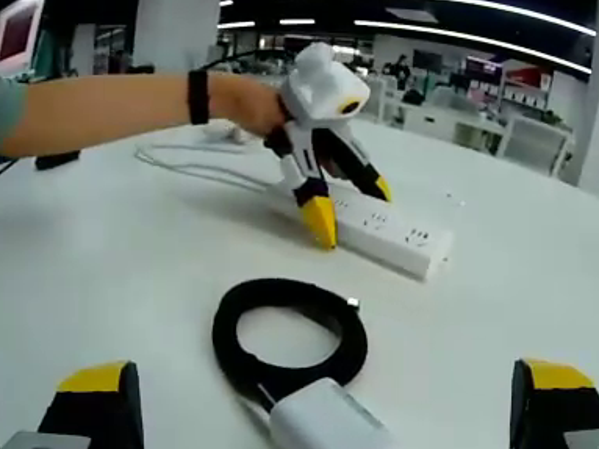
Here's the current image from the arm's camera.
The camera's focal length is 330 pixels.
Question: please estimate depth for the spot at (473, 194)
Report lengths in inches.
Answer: 20.7 in

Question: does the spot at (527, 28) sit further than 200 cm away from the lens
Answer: yes

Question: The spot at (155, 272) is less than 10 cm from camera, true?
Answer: no

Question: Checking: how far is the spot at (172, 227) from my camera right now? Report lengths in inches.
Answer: 13.2 in

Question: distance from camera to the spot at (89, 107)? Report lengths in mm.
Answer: 269 mm

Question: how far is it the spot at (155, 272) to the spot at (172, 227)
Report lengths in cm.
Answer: 8.8 cm

